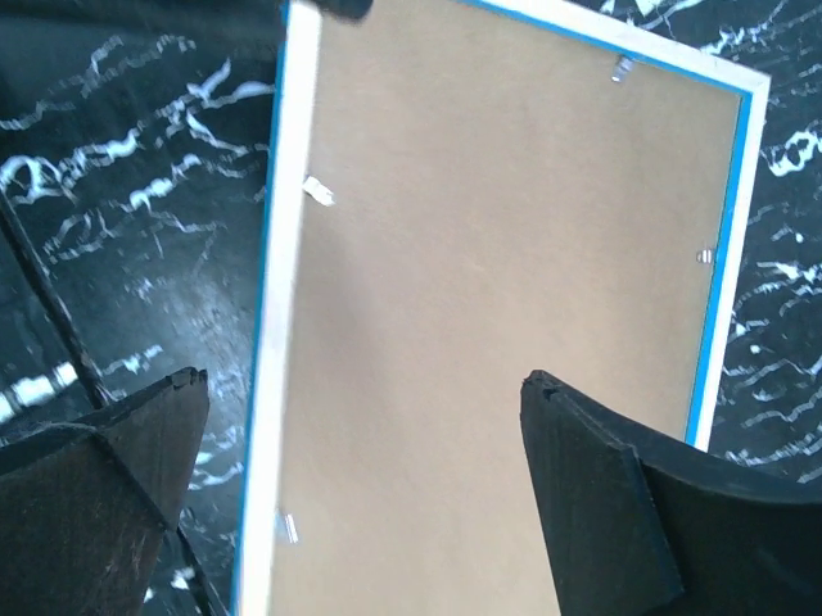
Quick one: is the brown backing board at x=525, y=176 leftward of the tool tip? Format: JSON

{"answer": false}

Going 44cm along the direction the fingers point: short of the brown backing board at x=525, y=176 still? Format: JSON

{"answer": false}

